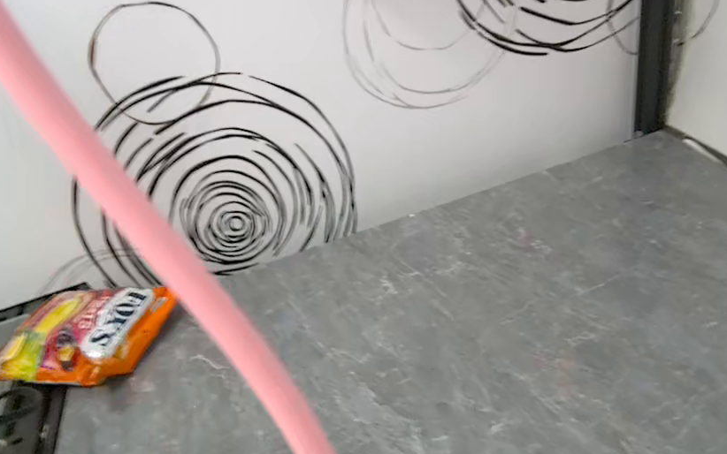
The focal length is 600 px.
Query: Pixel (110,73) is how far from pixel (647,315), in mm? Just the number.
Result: 546
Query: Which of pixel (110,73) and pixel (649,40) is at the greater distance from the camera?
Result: pixel (649,40)
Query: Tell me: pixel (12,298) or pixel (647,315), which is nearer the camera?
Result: pixel (647,315)
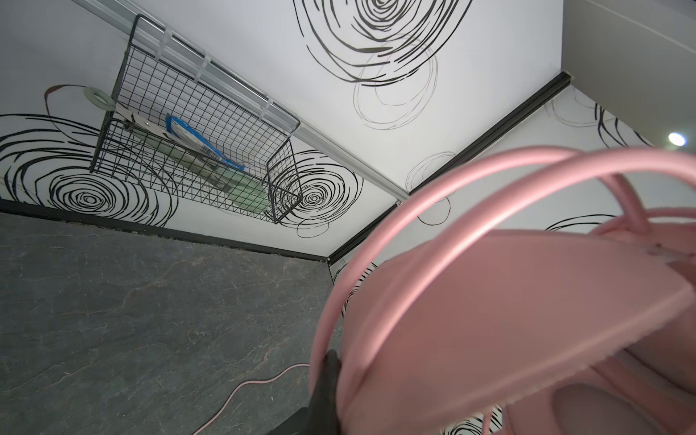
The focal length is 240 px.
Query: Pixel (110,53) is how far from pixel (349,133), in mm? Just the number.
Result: 429
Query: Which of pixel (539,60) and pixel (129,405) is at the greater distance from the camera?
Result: pixel (539,60)
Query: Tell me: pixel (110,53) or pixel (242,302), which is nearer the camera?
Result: pixel (110,53)
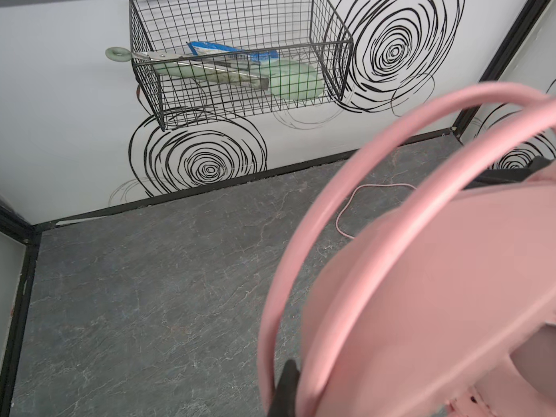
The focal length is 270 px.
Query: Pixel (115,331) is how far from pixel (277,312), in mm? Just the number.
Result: 580
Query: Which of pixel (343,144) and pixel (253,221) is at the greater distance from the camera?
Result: pixel (343,144)
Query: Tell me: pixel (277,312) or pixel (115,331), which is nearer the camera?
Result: pixel (277,312)
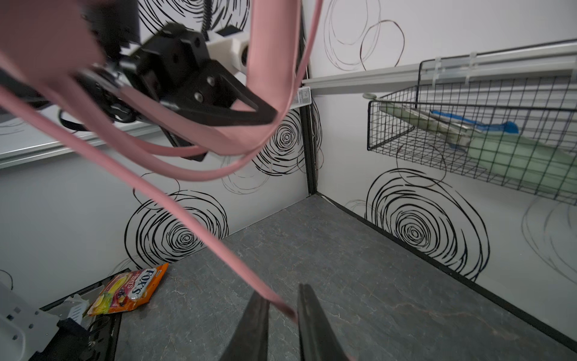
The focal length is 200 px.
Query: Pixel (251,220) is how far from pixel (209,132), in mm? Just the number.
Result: 709
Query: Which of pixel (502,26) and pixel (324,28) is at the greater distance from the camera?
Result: pixel (324,28)
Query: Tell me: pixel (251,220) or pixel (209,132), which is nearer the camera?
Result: pixel (209,132)
